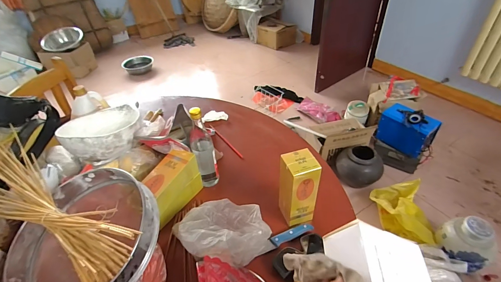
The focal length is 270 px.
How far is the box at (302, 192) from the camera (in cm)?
69.7
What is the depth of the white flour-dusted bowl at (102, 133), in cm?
81.9
